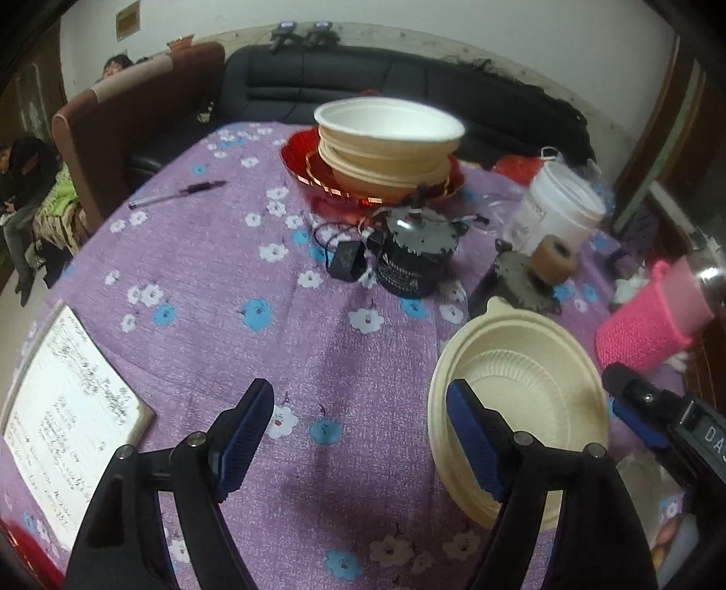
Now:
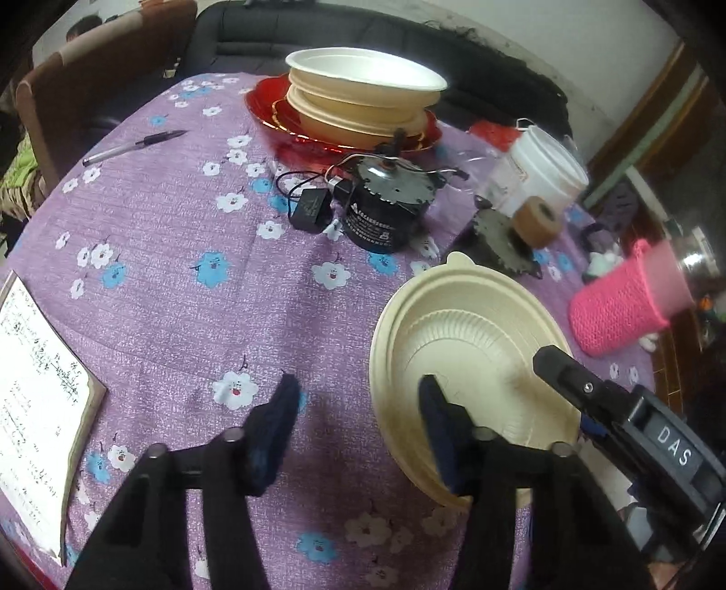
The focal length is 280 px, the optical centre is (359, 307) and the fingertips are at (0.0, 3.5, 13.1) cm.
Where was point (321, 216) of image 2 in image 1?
[355, 266]
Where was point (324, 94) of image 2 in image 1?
[353, 150]
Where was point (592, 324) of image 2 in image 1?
[616, 352]
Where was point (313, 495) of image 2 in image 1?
[342, 517]
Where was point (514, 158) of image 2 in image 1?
[533, 197]
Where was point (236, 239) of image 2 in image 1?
[279, 287]
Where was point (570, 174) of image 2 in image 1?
[585, 207]
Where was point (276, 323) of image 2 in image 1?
[316, 364]
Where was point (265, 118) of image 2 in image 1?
[300, 172]
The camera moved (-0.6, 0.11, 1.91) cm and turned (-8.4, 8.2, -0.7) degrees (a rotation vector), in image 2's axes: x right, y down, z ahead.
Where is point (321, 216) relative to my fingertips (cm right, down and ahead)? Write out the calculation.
Same point in image 1: (355, 266)
Lens distortion: small
Corrected for the turn = (355, 266) rotated by (8.4, -8.2, 0.7) degrees = (314, 222)
Parallax in x = 314 - 321 = -7 px, too small to triangulate
Estimated depth ≈ 19.5 cm
Right of the camera ≈ -2.8 cm
Down from the camera ≈ -6.6 cm
Offset = (right, down, depth) - fingertips = (-2.8, -6.6, 19.5) - (0.0, 3.5, 13.1) = (-2.8, -10.1, 6.4) cm
Between the fingers? no
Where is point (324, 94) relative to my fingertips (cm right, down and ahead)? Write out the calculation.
Same point in image 1: (353, 150)
Lens distortion: too large to triangulate
Estimated depth ≈ 17.4 cm
Right of the camera ≈ -2.8 cm
Down from the camera ≈ -16.9 cm
Offset = (right, down, depth) - fingertips = (-2.8, -16.9, 17.4) - (0.0, 3.5, 13.1) = (-2.8, -20.4, 4.3) cm
Between the fingers? no
